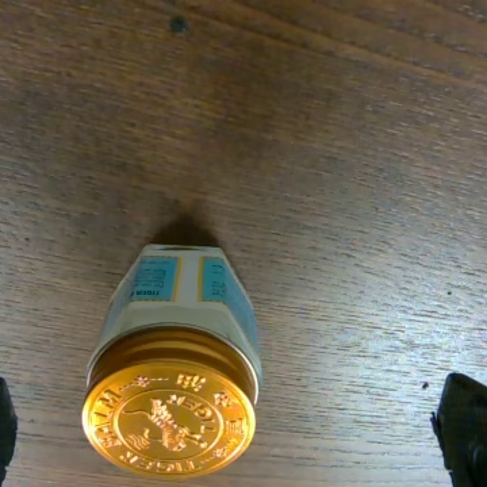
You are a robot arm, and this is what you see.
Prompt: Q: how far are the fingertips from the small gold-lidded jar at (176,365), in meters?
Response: 0.016 meters

